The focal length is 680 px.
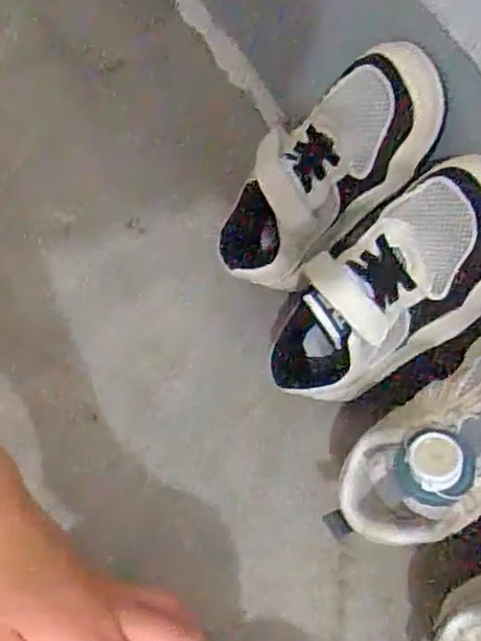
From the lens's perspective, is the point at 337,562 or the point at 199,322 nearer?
the point at 337,562

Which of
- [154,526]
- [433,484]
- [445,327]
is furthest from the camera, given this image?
[154,526]

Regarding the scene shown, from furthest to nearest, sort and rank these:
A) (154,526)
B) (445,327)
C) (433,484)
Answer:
(154,526)
(445,327)
(433,484)

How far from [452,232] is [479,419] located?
106 mm

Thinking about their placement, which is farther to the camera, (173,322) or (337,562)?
(173,322)

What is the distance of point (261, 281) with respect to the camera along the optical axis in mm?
494

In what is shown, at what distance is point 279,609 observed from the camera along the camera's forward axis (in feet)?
1.441

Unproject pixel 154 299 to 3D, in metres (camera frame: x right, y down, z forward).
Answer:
(-0.064, -0.015, 0.509)

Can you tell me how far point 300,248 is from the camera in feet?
1.554

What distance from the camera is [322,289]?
0.410 meters

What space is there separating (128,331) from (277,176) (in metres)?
0.159

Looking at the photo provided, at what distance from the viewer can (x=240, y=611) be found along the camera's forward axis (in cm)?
43.8

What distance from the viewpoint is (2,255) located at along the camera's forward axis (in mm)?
506

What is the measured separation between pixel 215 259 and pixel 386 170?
13.5 cm

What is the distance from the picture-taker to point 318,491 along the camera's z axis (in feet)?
1.561

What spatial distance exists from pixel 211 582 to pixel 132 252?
0.797ft

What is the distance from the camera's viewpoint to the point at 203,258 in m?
0.500

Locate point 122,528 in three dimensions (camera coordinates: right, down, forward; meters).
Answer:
(-0.082, 0.145, 0.463)

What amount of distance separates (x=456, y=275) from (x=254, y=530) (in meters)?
0.220

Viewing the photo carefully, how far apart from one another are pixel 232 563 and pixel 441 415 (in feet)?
0.602

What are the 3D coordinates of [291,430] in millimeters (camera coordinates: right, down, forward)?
(38, 81, 493)

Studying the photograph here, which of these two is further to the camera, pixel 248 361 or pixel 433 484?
pixel 248 361

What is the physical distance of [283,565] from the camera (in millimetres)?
455
